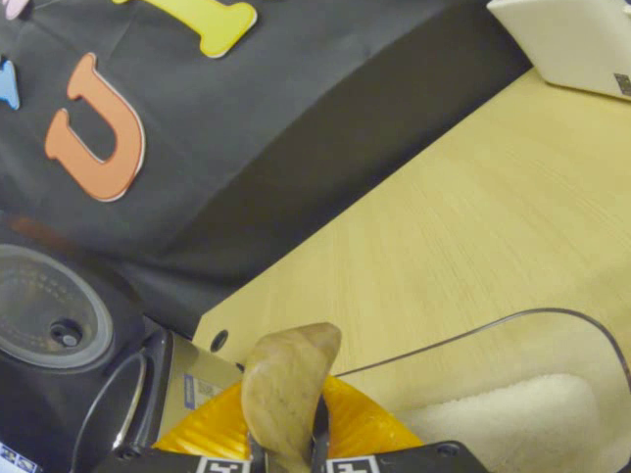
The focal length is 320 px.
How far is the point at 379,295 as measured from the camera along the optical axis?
0.345 metres

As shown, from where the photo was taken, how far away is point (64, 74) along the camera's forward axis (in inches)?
16.37

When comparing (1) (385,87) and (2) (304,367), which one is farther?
(1) (385,87)

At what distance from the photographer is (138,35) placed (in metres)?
0.380

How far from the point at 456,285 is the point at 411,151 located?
32.1 cm

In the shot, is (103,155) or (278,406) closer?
(278,406)

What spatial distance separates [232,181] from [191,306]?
449 mm

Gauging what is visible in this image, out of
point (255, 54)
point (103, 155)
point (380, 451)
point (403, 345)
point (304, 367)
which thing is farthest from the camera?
point (103, 155)

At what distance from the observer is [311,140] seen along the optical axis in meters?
0.504

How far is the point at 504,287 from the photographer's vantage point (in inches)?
9.07

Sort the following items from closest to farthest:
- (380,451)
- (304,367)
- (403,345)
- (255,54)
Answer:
(380,451)
(304,367)
(403,345)
(255,54)

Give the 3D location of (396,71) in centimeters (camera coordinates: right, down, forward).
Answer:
(12.7, -28.2, 42.0)

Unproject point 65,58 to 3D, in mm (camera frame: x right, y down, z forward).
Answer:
(-467, -417, 390)

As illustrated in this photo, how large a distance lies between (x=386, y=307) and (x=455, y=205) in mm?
151

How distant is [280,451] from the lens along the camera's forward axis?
0.280 feet

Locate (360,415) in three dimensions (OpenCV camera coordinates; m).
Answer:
(0.019, 0.074, 0.102)

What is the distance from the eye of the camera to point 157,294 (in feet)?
2.573

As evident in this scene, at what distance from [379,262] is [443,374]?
0.187m

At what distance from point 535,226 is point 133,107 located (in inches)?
24.11

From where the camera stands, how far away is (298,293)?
0.487 m

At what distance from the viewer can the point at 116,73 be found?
1.365 feet

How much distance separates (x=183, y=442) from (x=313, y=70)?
0.501 metres

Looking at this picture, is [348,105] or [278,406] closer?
[278,406]
